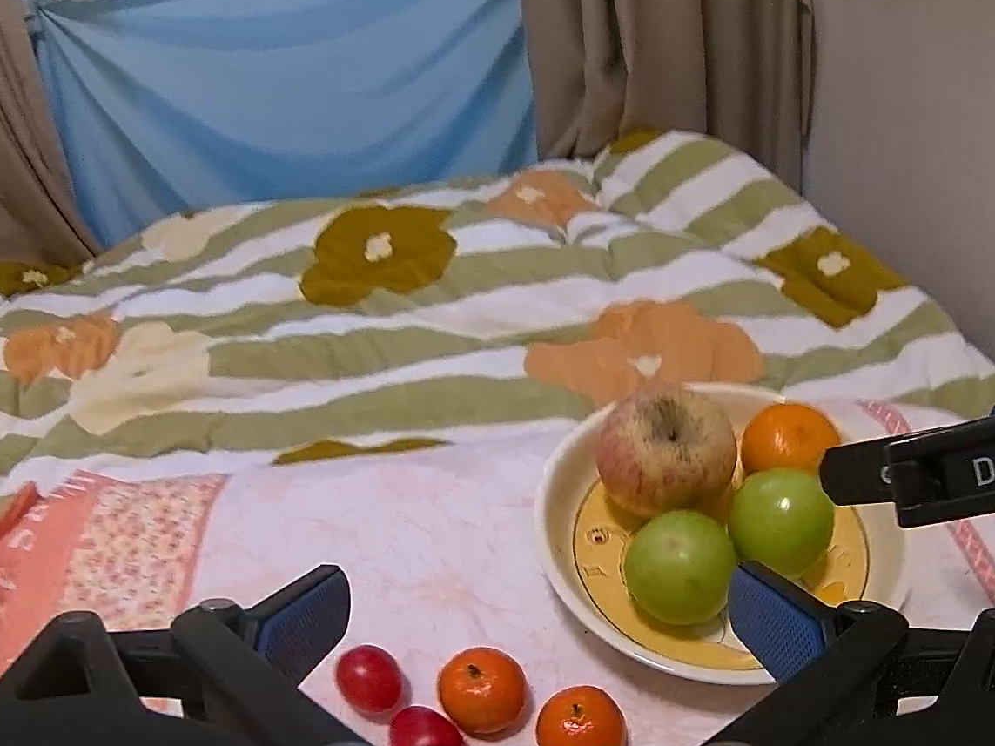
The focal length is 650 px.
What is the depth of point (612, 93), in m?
1.13
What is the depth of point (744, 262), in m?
0.93
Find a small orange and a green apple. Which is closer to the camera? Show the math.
Small orange: pixel (581, 718), depth ≈ 24.2 cm
Green apple: pixel (678, 565), depth ≈ 27.6 cm
Comparison: 24.2 < 27.6
Answer: small orange
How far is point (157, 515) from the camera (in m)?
0.38
